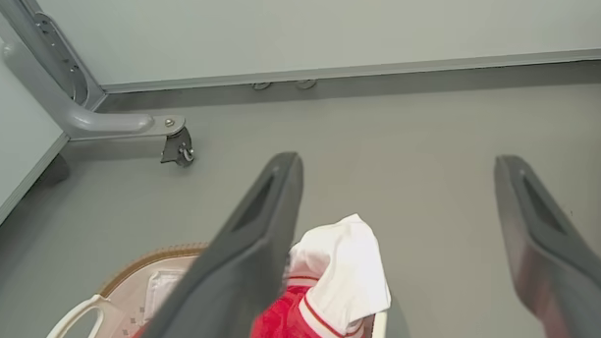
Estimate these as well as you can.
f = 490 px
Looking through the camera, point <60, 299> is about 29.3 inches away.
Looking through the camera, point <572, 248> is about 3.0 inches away.
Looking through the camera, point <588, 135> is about 25.4 inches away.
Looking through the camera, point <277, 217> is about 3.7 inches away.
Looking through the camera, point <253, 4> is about 29.6 inches away.
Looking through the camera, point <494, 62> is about 28.2 inches away.
